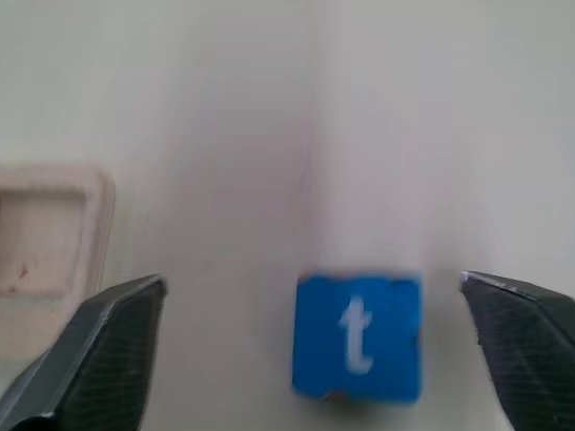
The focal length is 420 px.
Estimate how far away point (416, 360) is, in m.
0.10
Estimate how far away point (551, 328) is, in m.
0.07
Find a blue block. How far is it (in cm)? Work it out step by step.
Location: (355, 336)
Opposite edges: (294, 334), (418, 340)
Size in the image = sqrt((418 - 294)^2 + (340 - 334)^2) = 124 px
Physical size: about 2.9 cm
Distance from the camera = focal length * physical size / size in the image = 420 * 2.9 / 124 = 9.8 cm
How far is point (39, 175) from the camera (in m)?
0.13
